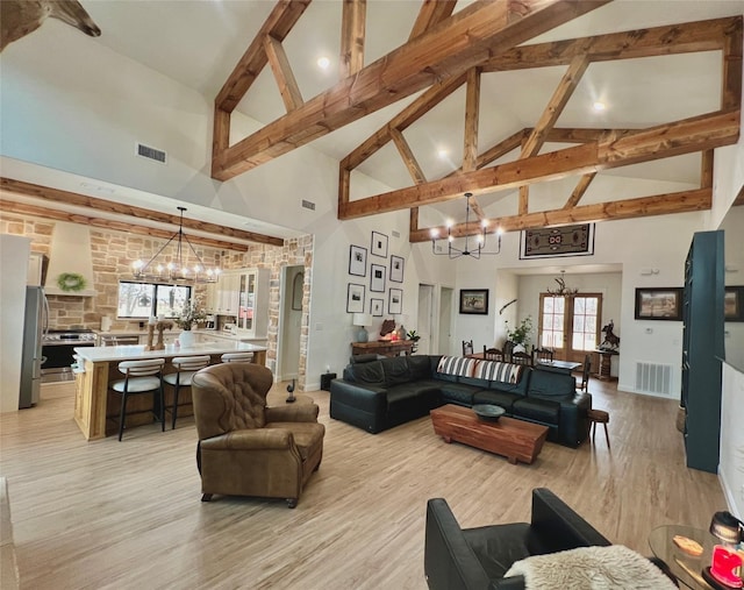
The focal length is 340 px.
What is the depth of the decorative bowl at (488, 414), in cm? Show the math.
Opposite edges: (472, 409), (505, 413)
True size: about 37.2 cm
Size in the image = sqrt((505 - 472)^2 + (413 - 409)^2) = 33 px
Depth = focal length * true size / size in the image = 340 * 37.2 / 33 = 383.3 cm
